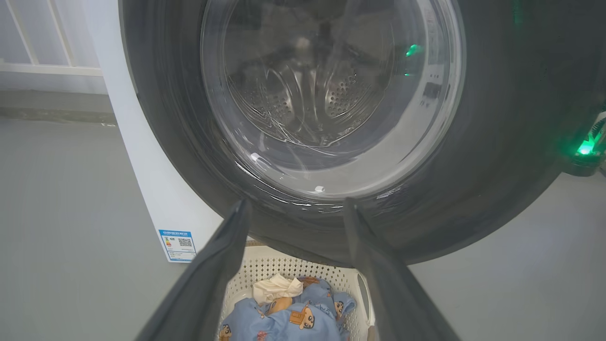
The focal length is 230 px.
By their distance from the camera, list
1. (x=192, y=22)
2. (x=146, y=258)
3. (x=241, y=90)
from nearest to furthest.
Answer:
(x=192, y=22), (x=241, y=90), (x=146, y=258)

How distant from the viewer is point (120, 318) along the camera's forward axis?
0.45 meters

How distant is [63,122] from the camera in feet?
3.50

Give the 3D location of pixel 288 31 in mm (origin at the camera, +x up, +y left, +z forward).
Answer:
(191, 19, 336)

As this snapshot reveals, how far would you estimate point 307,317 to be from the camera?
1.357ft

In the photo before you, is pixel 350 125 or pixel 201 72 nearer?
pixel 201 72

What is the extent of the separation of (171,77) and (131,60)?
0.04 meters

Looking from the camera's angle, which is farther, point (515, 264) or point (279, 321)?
point (515, 264)

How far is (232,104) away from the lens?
368 millimetres

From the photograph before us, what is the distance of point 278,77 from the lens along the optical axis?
37.6 centimetres

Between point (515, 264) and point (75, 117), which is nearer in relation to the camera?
point (515, 264)

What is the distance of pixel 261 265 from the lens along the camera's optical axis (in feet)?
1.64

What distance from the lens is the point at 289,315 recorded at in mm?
413

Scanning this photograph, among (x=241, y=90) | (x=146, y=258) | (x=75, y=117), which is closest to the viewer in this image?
(x=241, y=90)

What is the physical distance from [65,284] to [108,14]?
1.859 feet

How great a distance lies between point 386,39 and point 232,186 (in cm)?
32.1

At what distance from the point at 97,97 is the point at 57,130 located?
237 mm

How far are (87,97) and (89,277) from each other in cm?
102.7

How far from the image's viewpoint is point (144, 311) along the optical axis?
0.46 m

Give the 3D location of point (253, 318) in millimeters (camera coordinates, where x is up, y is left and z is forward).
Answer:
(-266, 84, 405)

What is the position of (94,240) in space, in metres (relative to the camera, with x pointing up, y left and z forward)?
(-0.192, 0.529, 0.587)

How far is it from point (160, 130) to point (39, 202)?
697mm

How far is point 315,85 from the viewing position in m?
0.39
